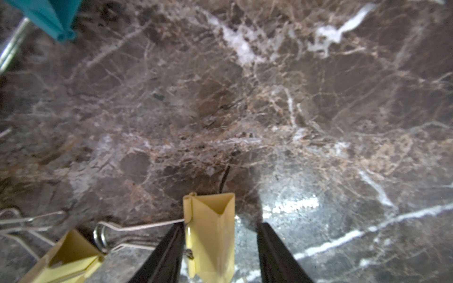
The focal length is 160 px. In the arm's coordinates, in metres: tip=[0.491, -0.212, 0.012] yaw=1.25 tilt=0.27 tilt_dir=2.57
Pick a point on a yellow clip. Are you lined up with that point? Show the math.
Yellow clip: at (202, 206)
Going straight down, the gripper lands at: (221, 231)
Gap right in the picture ≈ -0.010 m
Gap up in the picture ≈ 0.021 m
Picture right, in the arm's axes = (cos(yaw), sin(yaw)) = (cos(1.25), sin(1.25)) = (0.315, 0.949)
Picture up, in the arm's axes = (-sin(yaw), cos(yaw)) = (-0.949, 0.315)
Move = gap right × picture right + gap up × picture up = -0.010 × (0.315, 0.949) + 0.021 × (-0.949, 0.315) = (-0.023, -0.003) m
Goal = tip + move = (0.491, -0.212) + (-0.023, -0.003) = (0.468, -0.215) m
Distance to move = √((-0.023)² + (-0.003)²) = 0.023 m
Lined up (within 0.02 m)? 0.023 ≥ 0.02, so no
